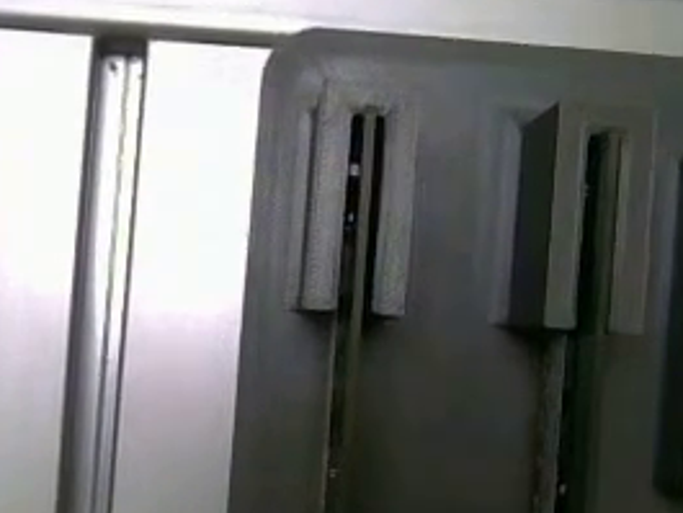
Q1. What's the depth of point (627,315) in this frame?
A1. 0.156 metres

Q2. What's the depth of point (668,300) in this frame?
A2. 0.177 metres

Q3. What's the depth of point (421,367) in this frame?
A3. 0.175 metres

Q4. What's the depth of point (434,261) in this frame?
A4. 0.176 metres

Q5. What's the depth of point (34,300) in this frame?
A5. 0.177 metres

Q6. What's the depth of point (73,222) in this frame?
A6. 0.178 metres

